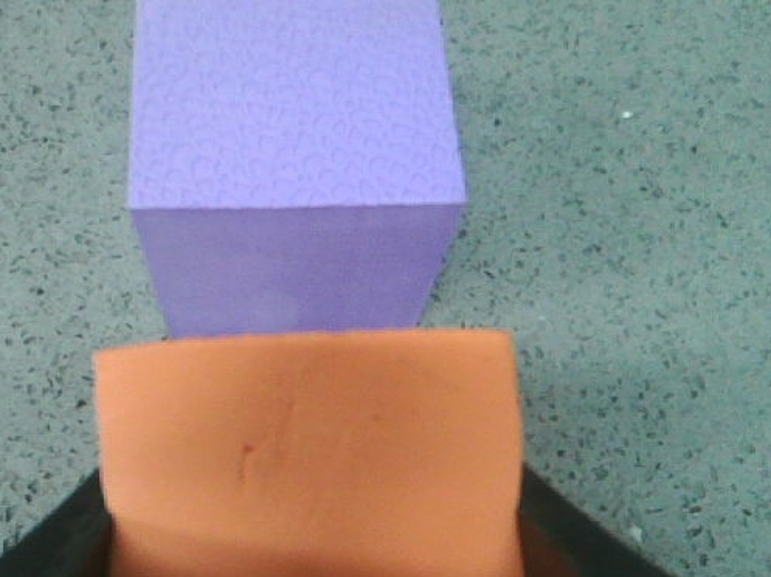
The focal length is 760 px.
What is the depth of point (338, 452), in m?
0.098
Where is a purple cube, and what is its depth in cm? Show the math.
Location: (298, 185)
Edges: (131, 168), (461, 168)
Apparent size = 461 - 131 = 330 px
True size ~ 5.9 cm
Depth = focal length * true size / apparent size = 760 * 5.9 / 330 = 13.6 cm
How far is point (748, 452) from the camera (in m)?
0.181
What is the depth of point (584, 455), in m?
0.179
